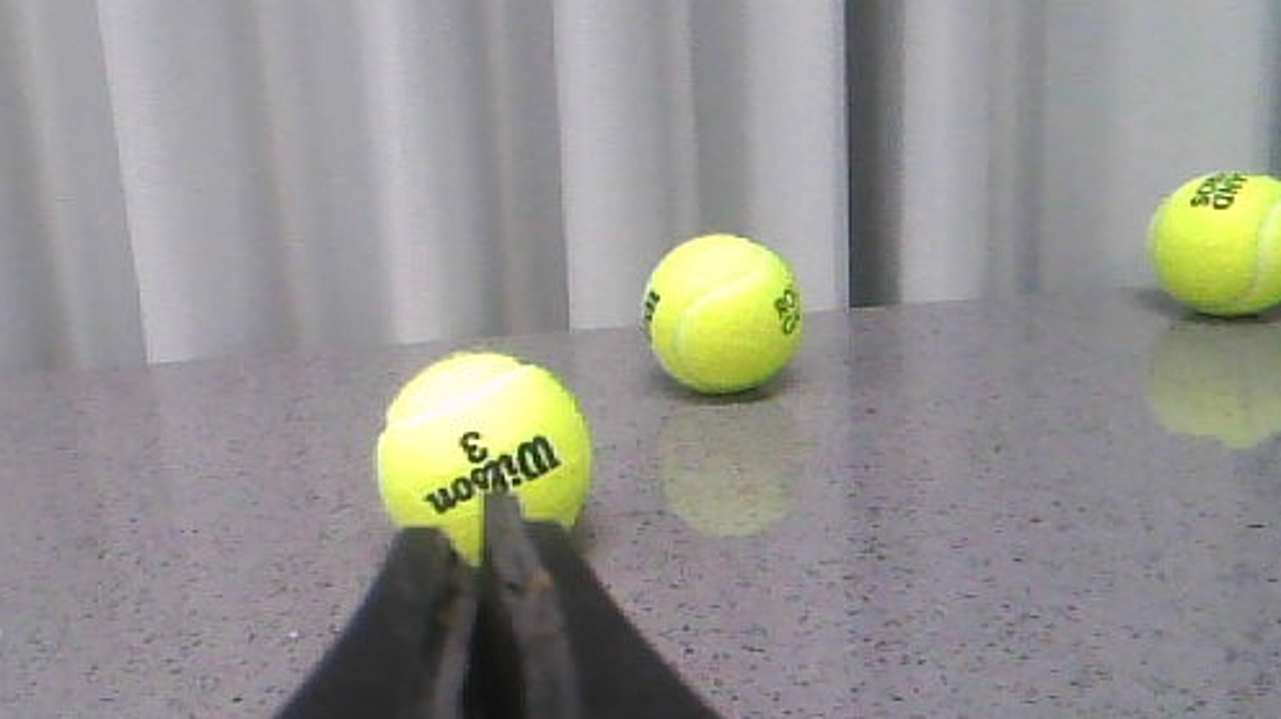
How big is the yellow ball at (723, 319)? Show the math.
Physical span: about 6.6 cm
Opposite edges: (723, 236), (723, 391)
Apparent span = 391 - 236 = 155 px
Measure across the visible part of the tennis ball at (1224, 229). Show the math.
Physical span: about 6.2 cm
Opposite edges: (1224, 174), (1224, 314)
Apparent span = 314 - 174 = 140 px
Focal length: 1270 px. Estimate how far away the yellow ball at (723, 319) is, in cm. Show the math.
Depth = focal length * physical span / apparent span = 1270 * 6.6 / 155 = 54.1 cm
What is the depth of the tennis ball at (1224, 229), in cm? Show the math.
Depth = focal length * physical span / apparent span = 1270 * 6.2 / 140 = 56.2 cm
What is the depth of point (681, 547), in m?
0.402
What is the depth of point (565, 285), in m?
0.678
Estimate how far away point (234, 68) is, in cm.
65.9
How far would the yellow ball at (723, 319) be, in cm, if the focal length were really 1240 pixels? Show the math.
Depth = focal length * physical span / apparent span = 1240 * 6.6 / 155 = 52.8 cm
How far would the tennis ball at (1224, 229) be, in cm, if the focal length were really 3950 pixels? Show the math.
Depth = focal length * physical span / apparent span = 3950 * 6.2 / 140 = 174.9 cm
